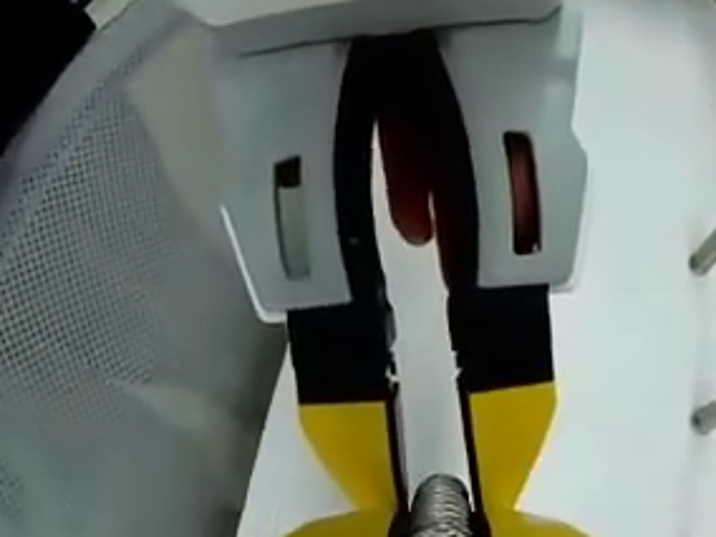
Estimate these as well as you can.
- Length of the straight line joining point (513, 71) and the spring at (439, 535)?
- About 0.105 metres.
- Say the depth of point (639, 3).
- About 0.440 metres.
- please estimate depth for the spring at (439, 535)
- About 0.109 metres.
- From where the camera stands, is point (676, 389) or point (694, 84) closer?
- Point (676, 389).
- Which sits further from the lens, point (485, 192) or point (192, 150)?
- Point (192, 150).
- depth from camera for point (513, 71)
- About 0.107 metres.
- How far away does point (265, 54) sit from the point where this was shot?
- About 0.112 metres.
